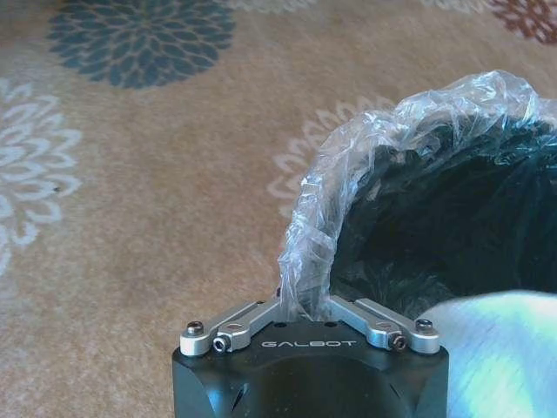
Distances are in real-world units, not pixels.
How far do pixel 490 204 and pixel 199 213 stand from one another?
0.409 m

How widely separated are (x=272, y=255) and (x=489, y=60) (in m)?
0.680

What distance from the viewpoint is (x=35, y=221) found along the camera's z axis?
51.0cm

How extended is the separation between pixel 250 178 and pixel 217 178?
55 mm

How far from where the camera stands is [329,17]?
2.581 ft

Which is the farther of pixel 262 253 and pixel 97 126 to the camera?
pixel 97 126

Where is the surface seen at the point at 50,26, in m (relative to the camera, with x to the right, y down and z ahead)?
(-0.472, -0.385, 0.699)

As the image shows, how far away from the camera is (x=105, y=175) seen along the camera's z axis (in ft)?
1.823

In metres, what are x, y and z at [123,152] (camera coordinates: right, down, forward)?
(-0.265, -0.103, 0.577)

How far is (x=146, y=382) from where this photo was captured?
16.85 inches

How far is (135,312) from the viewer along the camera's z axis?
1.524 feet

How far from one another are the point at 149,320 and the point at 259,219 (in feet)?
0.703

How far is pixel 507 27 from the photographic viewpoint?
2.715ft

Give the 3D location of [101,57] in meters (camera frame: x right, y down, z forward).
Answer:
(-0.354, -0.309, 0.673)

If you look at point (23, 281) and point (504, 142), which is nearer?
point (504, 142)

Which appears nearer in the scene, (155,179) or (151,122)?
(155,179)

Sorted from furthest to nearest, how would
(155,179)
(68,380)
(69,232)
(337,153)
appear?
(155,179) → (69,232) → (68,380) → (337,153)

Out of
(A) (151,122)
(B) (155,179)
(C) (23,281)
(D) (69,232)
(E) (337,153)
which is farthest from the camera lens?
(A) (151,122)

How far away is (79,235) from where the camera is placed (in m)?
0.506

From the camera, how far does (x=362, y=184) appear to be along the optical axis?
17.8cm

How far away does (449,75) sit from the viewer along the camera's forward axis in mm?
732

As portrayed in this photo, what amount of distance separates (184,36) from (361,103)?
0.397m

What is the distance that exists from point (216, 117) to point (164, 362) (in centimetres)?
41.4
